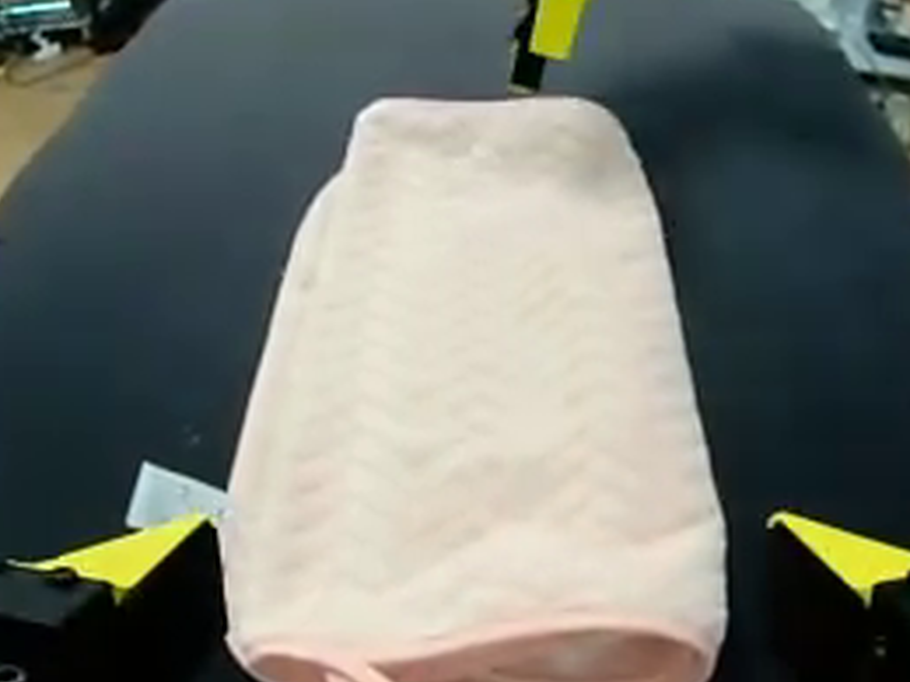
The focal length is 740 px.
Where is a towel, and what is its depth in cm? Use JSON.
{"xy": [470, 526], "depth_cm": 26.3}
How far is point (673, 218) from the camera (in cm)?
44.3
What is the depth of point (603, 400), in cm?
31.0
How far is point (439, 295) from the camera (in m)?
0.358
